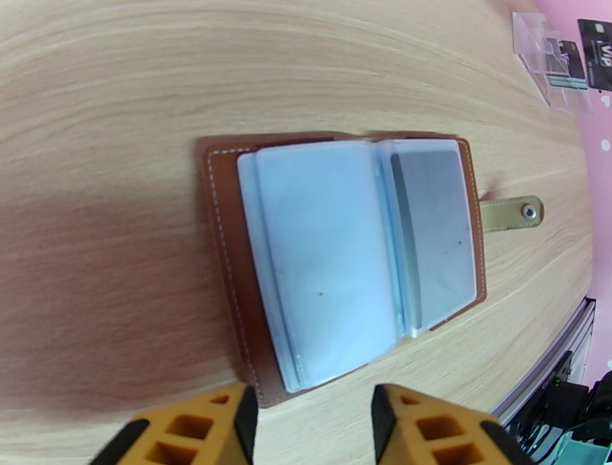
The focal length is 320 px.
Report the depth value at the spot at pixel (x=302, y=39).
About 13.2cm

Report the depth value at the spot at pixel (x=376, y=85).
About 15.1cm

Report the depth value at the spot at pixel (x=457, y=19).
About 19.3cm

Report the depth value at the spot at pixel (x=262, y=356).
About 11.7cm

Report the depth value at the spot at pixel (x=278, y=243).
About 11.6cm

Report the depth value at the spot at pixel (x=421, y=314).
About 14.7cm

